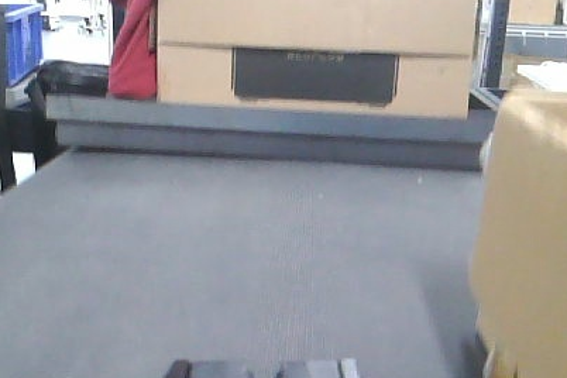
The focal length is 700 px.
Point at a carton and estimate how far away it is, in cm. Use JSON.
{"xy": [358, 34], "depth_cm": 98.5}
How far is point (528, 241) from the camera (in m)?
0.422
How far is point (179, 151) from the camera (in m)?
1.037
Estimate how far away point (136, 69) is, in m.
1.009
